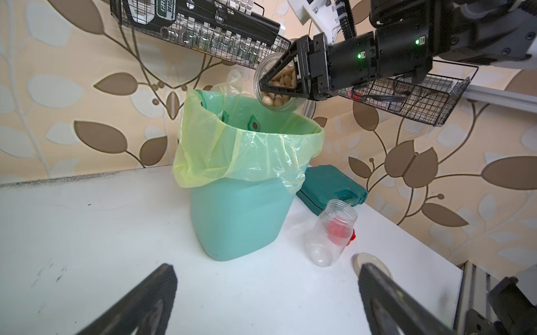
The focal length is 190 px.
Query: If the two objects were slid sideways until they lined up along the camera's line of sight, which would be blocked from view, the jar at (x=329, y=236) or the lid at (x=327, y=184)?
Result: the lid
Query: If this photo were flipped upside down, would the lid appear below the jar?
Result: yes
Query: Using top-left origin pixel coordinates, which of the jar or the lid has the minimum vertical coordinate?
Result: the lid
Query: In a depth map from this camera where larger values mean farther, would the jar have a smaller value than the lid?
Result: yes
